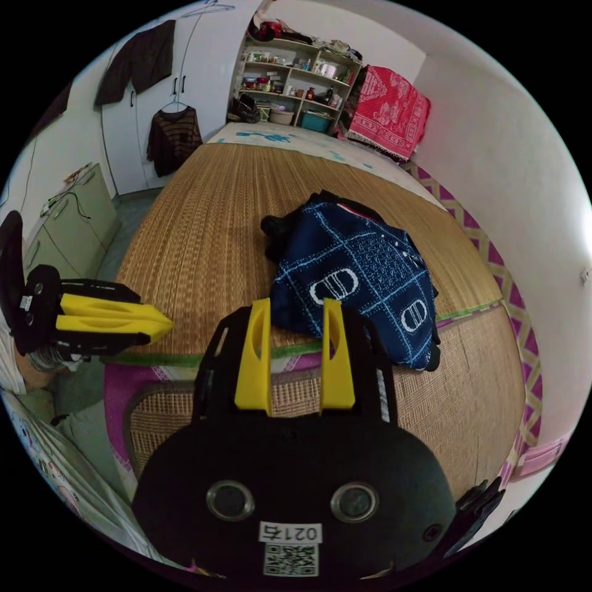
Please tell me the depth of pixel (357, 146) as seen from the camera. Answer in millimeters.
1471
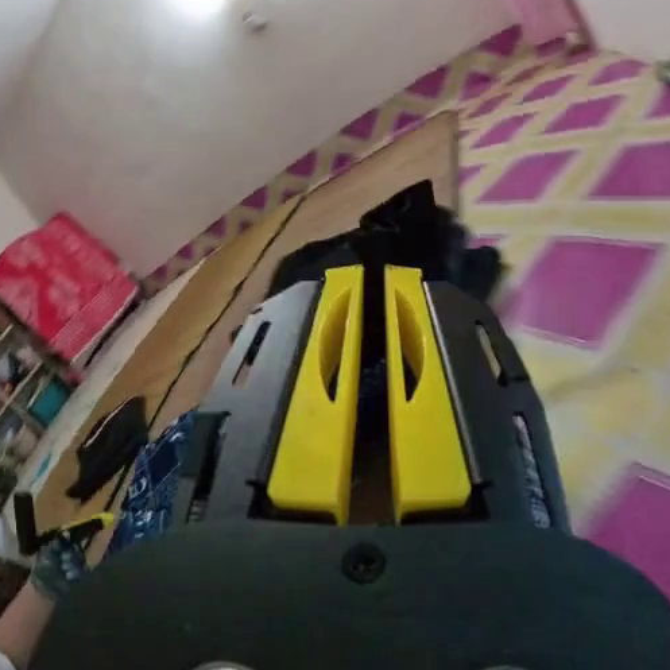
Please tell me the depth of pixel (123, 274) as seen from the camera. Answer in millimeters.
3102
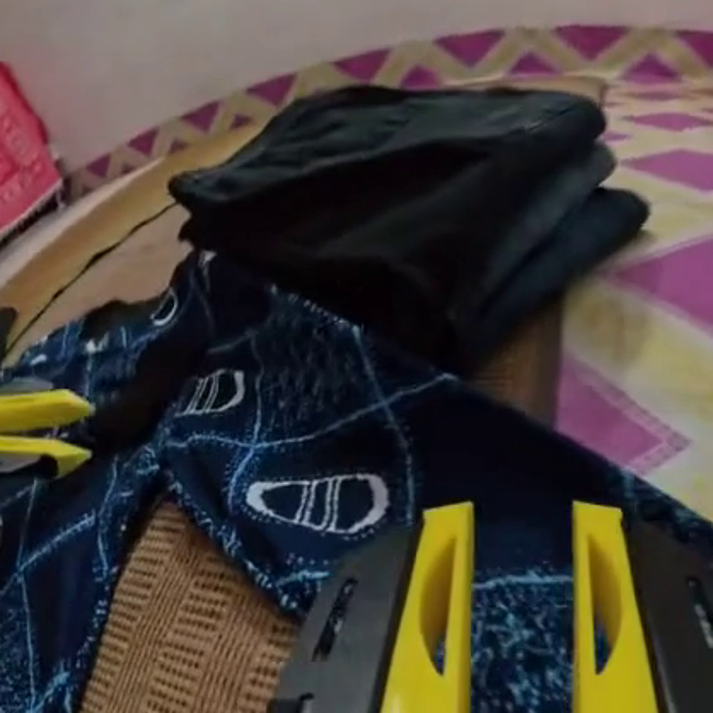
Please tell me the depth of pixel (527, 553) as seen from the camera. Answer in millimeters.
219
